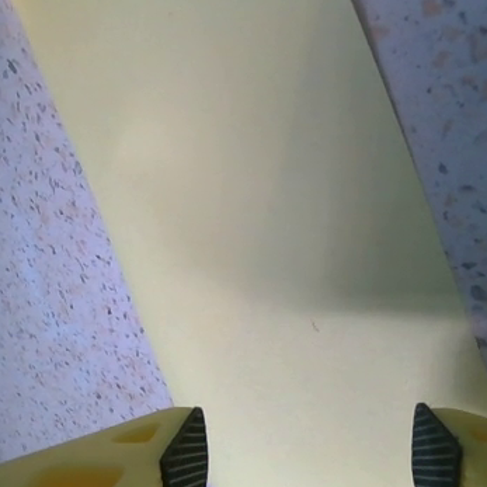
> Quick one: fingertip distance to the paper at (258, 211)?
Approx. 0.047 meters
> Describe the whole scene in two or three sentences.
A flat, plain pale yellow sheet or board lies at an angle on a light speckled surface, with a soft shadow across it. Two gripper fingers with dark ribbed tips reach in from the bottom corners, and nothing is held between them.
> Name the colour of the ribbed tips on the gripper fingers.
Black or dark grey
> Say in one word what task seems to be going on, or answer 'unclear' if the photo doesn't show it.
Unclear
